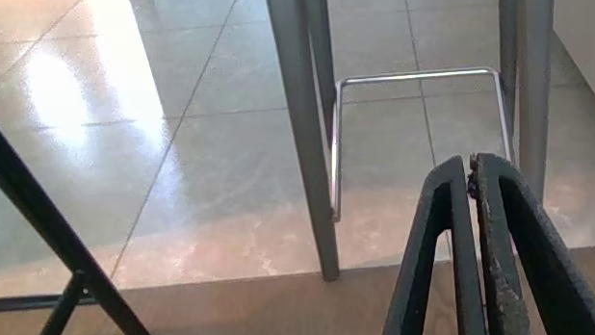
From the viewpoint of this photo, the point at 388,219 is 1179 millimetres away.
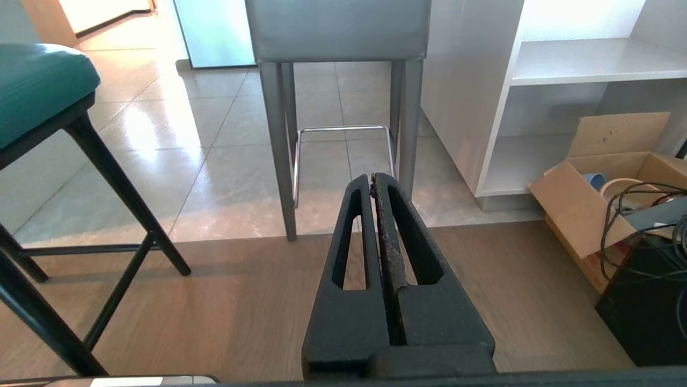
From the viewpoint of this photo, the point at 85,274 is 981 millimetres away.
